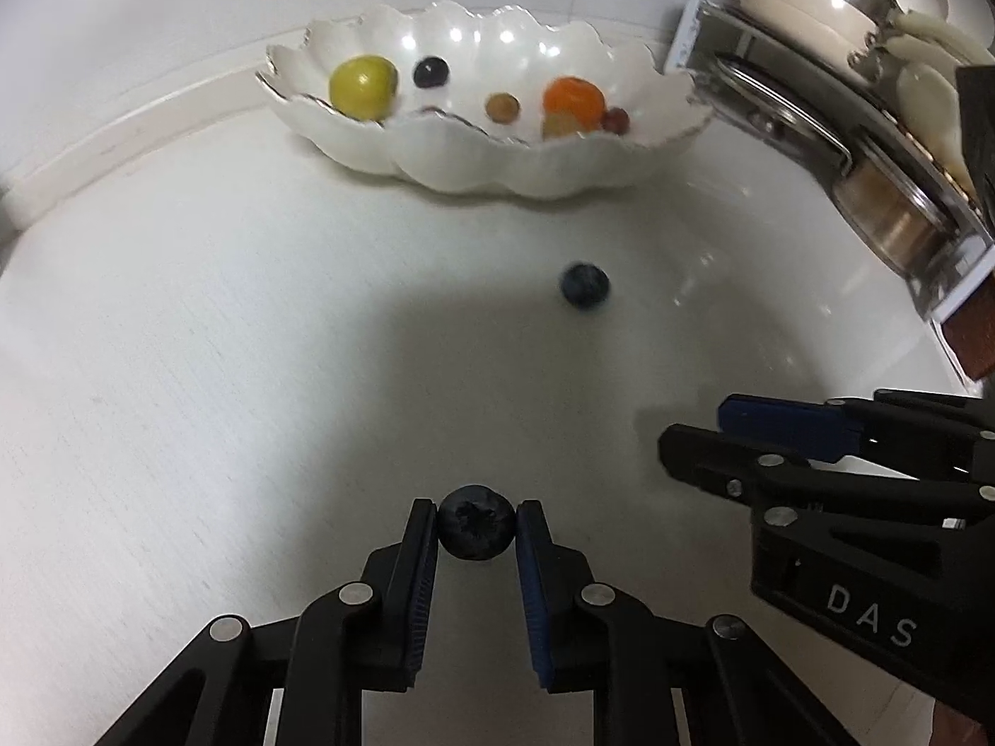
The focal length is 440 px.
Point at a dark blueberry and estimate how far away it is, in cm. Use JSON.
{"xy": [474, 517], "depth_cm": 11.4}
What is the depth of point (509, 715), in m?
0.113
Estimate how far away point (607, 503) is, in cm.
15.0
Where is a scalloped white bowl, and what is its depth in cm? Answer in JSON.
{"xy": [439, 141], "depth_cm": 14.9}
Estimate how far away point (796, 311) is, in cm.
21.3
